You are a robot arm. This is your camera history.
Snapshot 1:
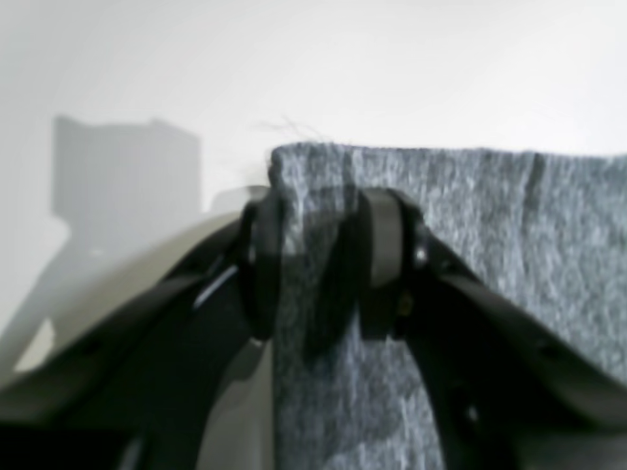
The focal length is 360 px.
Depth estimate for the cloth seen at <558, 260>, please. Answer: 11.3 centimetres
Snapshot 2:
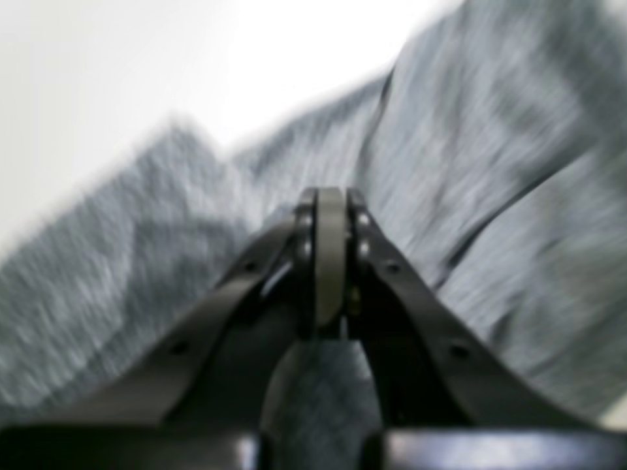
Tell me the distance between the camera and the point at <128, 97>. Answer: 16.0 centimetres
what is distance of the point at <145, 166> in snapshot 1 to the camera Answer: 10.5 centimetres
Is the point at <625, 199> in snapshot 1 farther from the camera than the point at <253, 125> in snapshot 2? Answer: Nope
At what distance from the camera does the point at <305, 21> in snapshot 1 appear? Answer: 11.7 centimetres
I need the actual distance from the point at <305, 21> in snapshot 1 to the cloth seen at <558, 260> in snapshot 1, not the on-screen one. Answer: 11.4 centimetres
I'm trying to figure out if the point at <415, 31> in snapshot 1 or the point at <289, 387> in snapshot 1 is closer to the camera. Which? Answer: The point at <289, 387> in snapshot 1
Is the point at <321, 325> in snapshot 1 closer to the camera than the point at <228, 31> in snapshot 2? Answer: Yep
